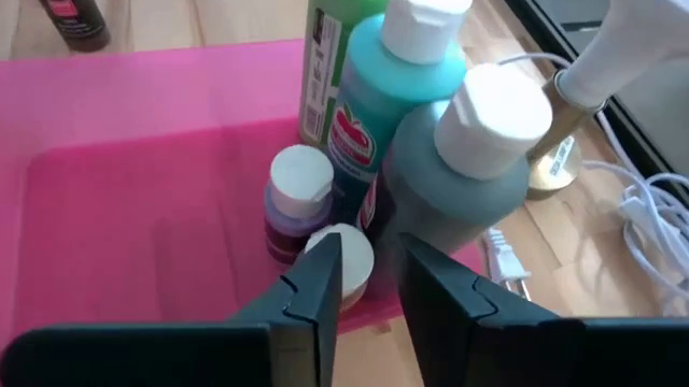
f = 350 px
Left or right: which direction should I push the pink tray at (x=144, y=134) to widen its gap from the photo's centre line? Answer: left
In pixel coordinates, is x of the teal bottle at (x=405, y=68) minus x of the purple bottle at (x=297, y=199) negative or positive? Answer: positive
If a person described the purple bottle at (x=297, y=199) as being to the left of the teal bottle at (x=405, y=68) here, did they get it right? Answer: yes
